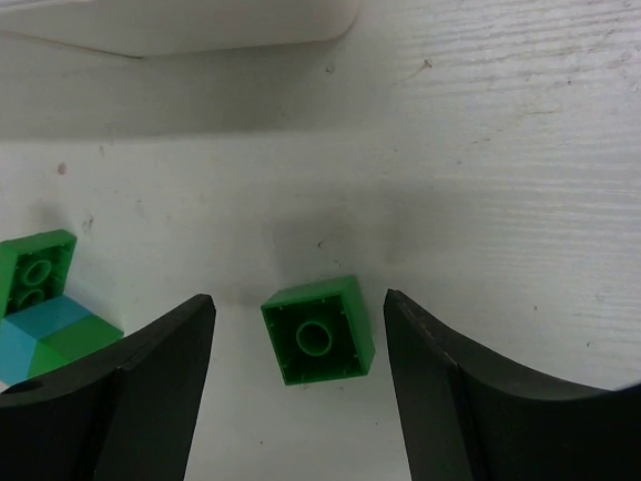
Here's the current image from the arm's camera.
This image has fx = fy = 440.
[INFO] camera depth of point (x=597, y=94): 13.6 cm.
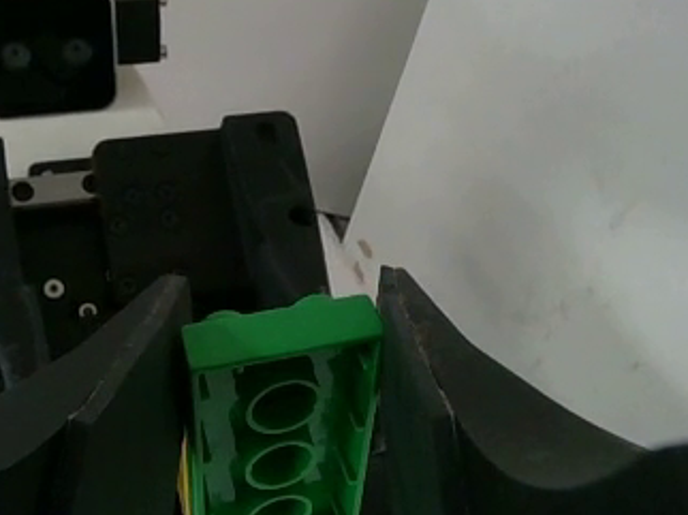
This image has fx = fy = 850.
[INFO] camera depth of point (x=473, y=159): 50.0 cm.
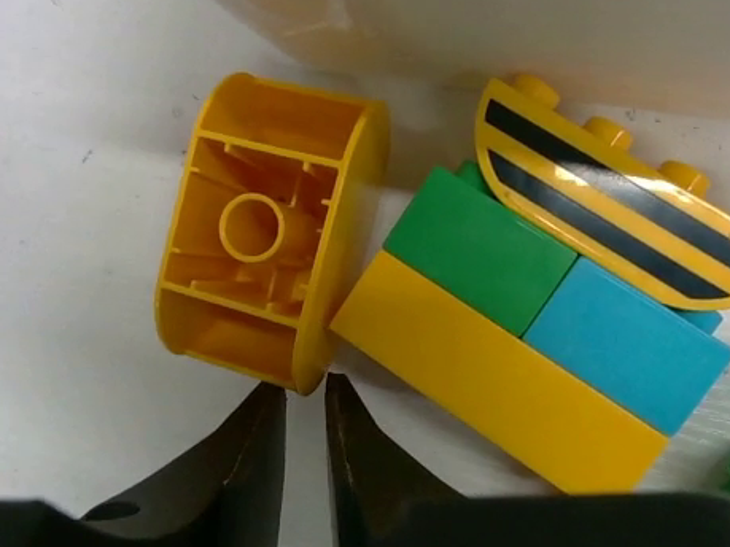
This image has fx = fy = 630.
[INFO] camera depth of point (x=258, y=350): 12.3 cm.
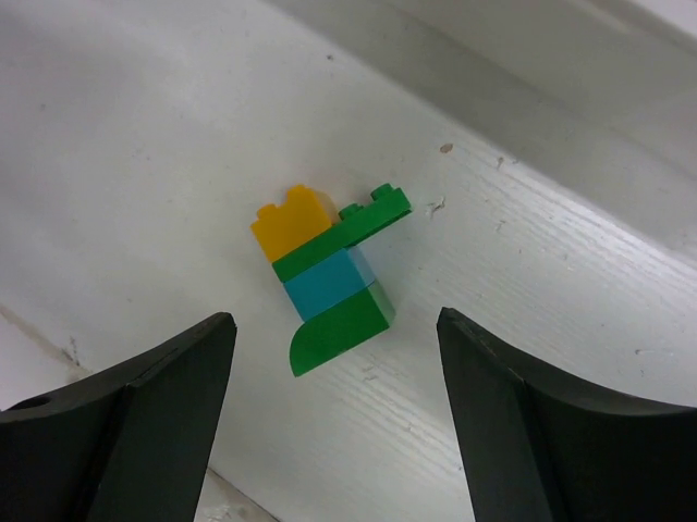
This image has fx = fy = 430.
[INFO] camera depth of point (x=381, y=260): 20.6 cm.
